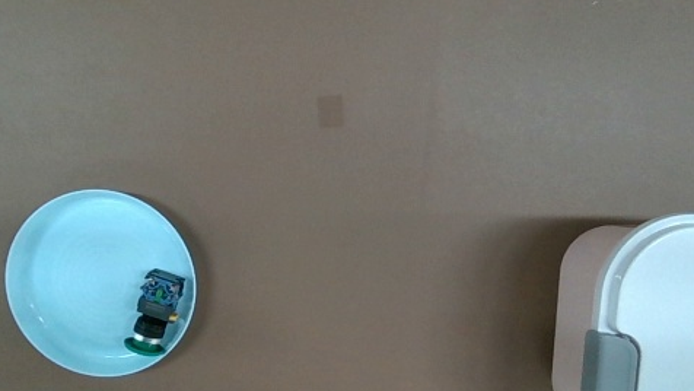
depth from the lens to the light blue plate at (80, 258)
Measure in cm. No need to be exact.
55 cm.

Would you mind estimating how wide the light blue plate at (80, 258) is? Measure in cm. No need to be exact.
18 cm.

